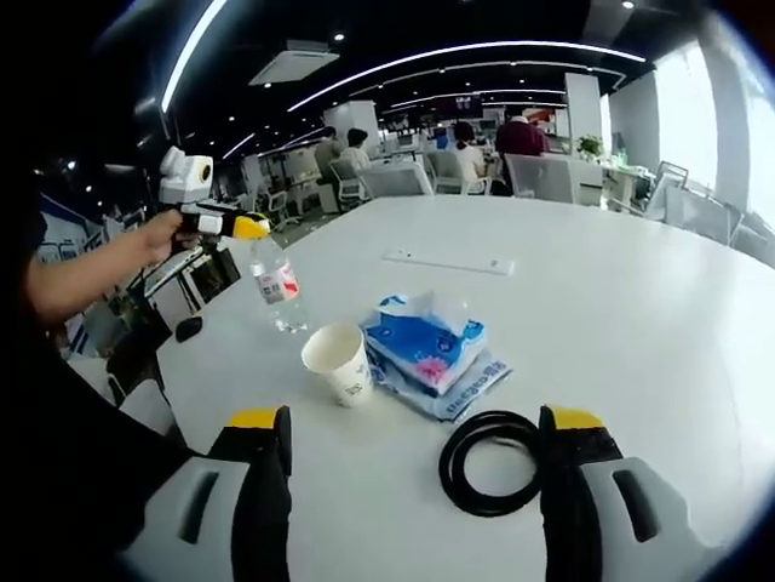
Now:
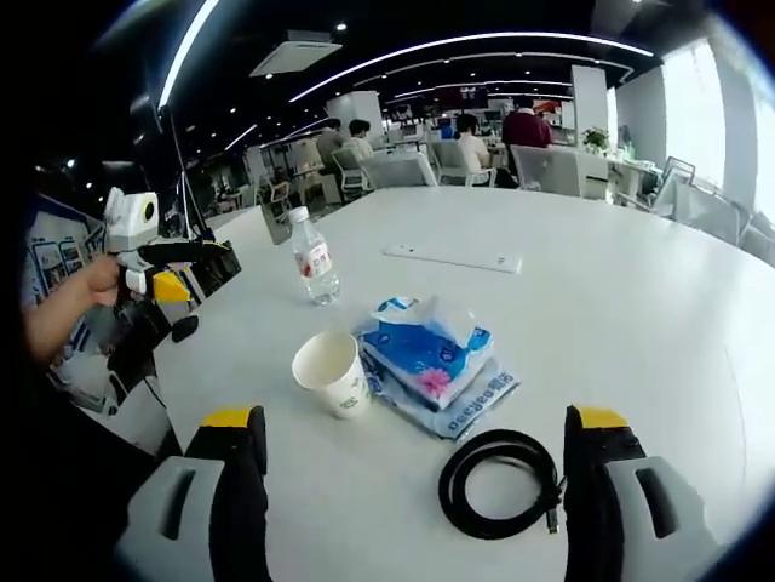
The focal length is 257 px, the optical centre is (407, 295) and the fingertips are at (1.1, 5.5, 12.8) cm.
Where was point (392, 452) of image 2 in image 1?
[395, 436]
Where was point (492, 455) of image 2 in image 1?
[488, 436]
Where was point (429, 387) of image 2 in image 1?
[428, 374]
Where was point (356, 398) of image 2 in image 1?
[361, 384]
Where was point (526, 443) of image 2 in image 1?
[519, 423]
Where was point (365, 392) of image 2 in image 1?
[368, 380]
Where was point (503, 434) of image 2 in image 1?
[497, 416]
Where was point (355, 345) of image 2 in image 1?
[361, 333]
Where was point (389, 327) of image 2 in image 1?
[390, 321]
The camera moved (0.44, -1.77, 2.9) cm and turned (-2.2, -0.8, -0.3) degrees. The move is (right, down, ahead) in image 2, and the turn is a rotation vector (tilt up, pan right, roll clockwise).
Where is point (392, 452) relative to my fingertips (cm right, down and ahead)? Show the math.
Same point in image 1: (395, 436)
Lens distortion: too large to triangulate
Depth ~ 23.3 cm
Right of the camera ~ -1.5 cm
Down from the camera ~ 16.6 cm
From the fingertips = (right, down, depth) - fingertips = (-1.5, 16.6, 23.3) - (1.1, 5.5, 12.8) = (-2.6, 11.1, 10.5) cm
Between the fingers? no
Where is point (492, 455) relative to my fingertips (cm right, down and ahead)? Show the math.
Same point in image 1: (488, 436)
Lens distortion: too large to triangulate
Depth ~ 20.2 cm
Right of the camera ~ 8.2 cm
Down from the camera ~ 15.4 cm
From the fingertips = (right, down, depth) - fingertips = (8.2, 15.4, 20.2) - (1.1, 5.5, 12.8) = (7.1, 9.9, 7.4) cm
Between the fingers? no
